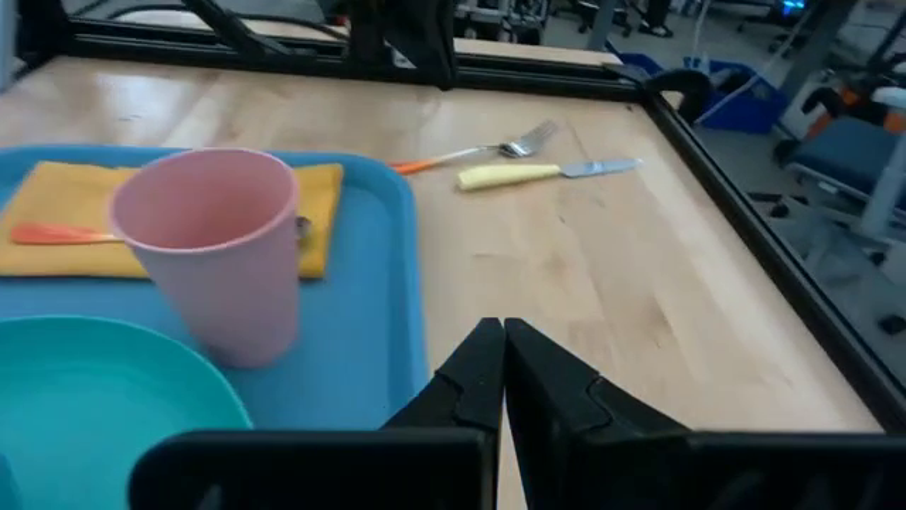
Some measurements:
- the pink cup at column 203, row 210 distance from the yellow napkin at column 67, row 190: 186 millimeters
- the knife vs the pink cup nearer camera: the pink cup
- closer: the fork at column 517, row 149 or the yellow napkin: the yellow napkin
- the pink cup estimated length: 106 millimeters
